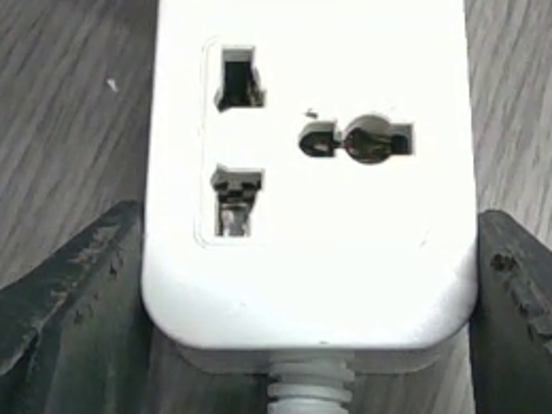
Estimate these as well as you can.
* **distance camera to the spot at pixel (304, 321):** 12.9 cm
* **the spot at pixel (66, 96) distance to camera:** 17.1 cm
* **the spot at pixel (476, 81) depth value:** 17.8 cm
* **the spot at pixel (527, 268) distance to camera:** 11.4 cm
